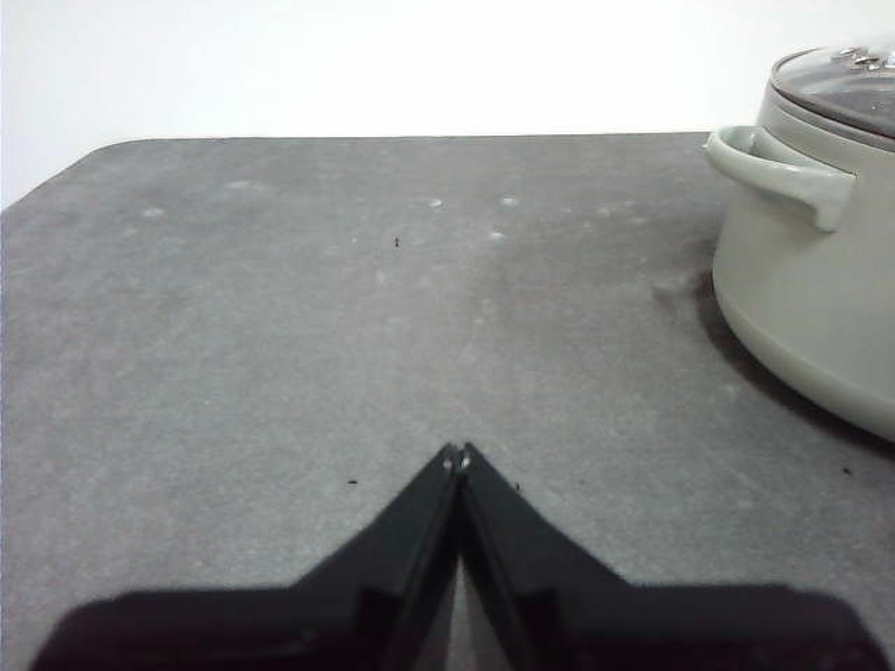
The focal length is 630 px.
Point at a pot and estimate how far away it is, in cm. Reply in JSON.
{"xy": [803, 271], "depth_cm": 28.1}
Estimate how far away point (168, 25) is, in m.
0.654
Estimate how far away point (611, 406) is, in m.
0.320
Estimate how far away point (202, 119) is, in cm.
70.5
